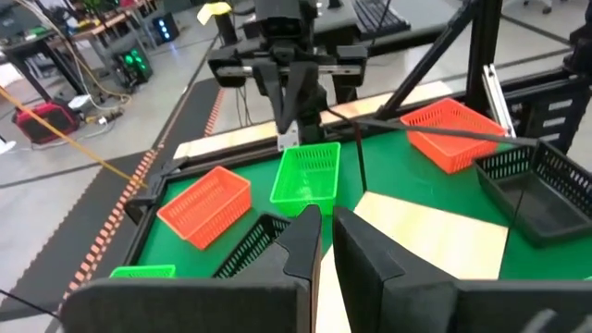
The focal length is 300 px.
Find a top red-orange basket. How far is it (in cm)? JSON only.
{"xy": [191, 212], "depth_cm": 59.0}
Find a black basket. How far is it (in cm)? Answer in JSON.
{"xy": [531, 177], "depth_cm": 47.8}
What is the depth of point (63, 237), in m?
2.001
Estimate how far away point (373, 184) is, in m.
0.557
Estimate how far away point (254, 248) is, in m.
0.487
